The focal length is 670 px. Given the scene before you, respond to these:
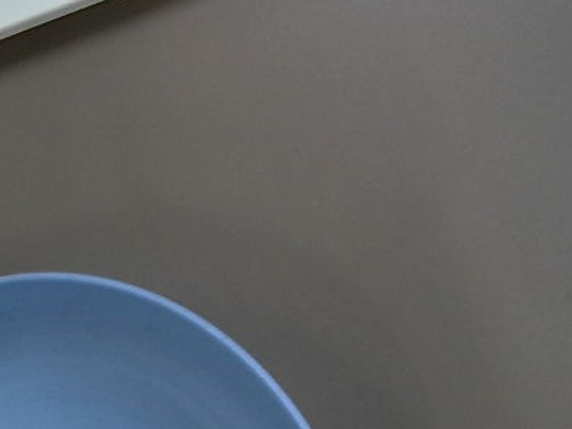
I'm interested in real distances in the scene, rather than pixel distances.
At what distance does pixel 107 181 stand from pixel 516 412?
0.578 ft

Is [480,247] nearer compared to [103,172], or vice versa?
[480,247]

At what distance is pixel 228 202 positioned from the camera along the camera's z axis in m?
0.26

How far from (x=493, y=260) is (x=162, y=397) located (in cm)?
13.0

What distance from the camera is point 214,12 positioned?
279mm

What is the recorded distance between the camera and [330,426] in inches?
9.61

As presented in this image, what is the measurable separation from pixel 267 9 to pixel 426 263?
0.12m

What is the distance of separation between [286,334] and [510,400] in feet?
0.27

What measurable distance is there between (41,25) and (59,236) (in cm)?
9.6

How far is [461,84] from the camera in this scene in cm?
26.1

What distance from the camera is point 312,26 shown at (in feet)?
0.89

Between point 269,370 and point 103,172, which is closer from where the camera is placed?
point 269,370

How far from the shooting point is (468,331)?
0.24 meters

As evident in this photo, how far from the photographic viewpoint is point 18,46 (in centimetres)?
28.8

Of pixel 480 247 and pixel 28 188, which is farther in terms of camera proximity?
pixel 28 188

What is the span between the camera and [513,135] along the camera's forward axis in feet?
0.84

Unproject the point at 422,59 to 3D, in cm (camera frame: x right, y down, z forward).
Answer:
(5.4, -6.1, 26.5)

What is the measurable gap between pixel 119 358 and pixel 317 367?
0.07 meters

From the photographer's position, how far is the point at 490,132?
0.26 m

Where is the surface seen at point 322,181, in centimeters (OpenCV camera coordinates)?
(1.4, -1.3, 26.0)

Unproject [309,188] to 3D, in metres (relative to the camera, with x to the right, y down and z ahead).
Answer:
(0.009, -0.010, 0.260)
